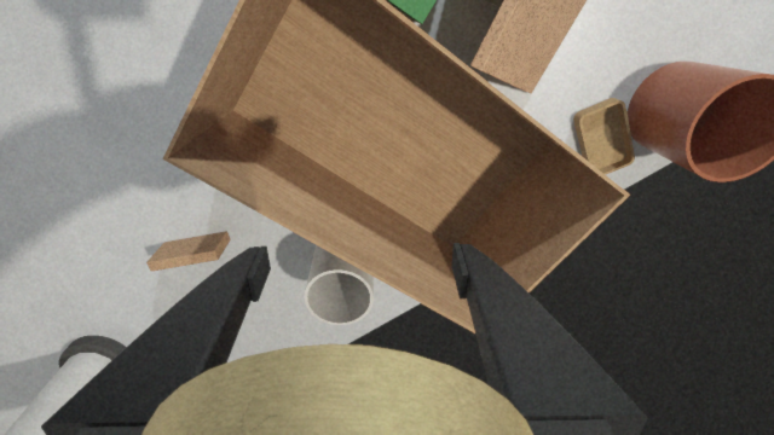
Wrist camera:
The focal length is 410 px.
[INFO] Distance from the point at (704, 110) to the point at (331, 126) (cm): 39
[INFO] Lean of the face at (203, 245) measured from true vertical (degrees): 0
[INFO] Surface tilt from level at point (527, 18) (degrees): 50
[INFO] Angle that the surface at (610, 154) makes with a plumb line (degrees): 90
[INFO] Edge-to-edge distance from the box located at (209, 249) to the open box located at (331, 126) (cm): 13
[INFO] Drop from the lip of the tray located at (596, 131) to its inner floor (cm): 1
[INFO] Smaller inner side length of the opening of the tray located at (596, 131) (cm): 4
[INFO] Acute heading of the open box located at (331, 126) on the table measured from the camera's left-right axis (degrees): 35
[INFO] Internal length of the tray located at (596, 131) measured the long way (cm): 7
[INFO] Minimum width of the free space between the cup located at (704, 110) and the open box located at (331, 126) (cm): 8
